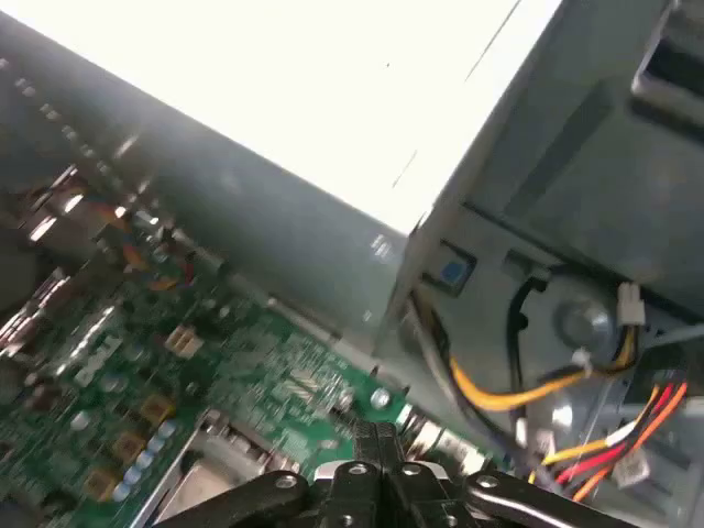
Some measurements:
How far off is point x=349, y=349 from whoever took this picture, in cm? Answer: 21.4
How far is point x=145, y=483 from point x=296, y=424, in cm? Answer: 7.2
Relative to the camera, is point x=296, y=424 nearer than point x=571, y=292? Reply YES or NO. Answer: YES.
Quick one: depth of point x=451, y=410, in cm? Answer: 20.6
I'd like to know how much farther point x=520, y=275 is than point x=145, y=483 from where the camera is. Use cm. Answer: 4.2
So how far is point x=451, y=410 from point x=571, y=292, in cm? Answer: 9.3
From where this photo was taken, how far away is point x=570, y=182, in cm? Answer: 21.5
